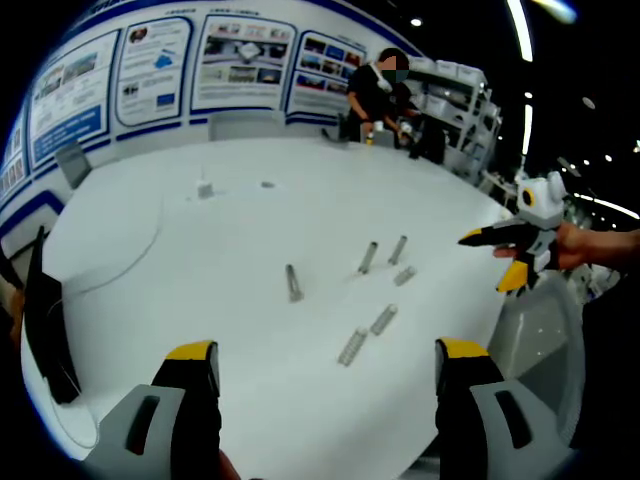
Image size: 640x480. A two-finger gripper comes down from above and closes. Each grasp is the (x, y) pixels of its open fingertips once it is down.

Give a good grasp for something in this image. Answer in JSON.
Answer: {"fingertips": [[373, 304], [398, 332]]}

